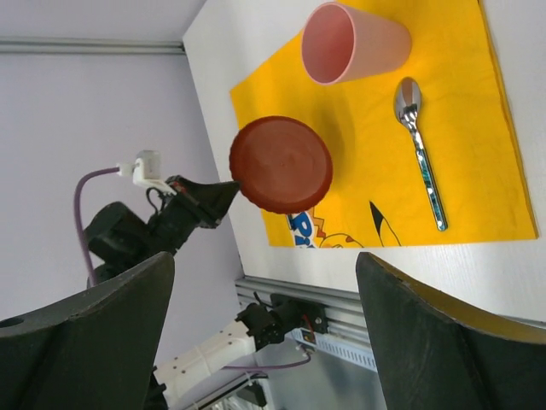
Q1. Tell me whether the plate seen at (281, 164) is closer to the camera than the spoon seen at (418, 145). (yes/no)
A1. no

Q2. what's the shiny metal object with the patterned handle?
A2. It's a spoon.

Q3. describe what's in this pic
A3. A wrist camera view of a white table with a yellow mat holding a pink cup, a reddish-brown plate and a metal spoon, with another robot arm reaching in at the left.

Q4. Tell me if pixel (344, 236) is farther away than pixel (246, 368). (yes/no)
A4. no

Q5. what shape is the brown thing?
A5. It's round, like a disc.

